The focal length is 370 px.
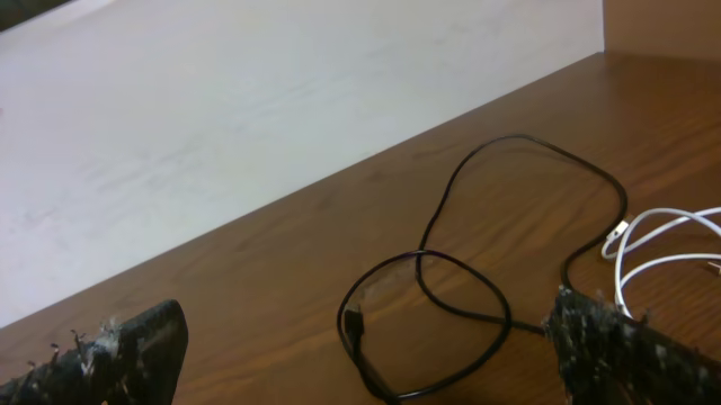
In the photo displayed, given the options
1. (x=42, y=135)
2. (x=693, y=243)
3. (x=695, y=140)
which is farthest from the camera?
(x=42, y=135)

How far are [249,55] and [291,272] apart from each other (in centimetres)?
31.0

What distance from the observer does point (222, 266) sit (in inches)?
20.10

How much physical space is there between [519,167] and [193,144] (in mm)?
457

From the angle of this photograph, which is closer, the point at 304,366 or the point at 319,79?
the point at 304,366

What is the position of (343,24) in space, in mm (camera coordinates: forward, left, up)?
(521, 20, 253)

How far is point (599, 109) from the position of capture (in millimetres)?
470

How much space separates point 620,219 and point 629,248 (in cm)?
3.9

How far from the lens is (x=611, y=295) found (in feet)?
0.86

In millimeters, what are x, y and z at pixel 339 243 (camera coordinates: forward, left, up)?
(447, 21, -52)

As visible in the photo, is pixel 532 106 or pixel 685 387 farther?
pixel 532 106

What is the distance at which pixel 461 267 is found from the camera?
34.0cm

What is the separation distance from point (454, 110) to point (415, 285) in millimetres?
369

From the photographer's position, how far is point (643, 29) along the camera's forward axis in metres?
0.54

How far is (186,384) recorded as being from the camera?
350 mm

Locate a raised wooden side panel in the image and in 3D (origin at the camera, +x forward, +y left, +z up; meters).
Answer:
[665,27], at (0.506, -0.430, 0.242)

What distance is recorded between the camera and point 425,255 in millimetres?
371

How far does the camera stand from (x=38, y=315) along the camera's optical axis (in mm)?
602
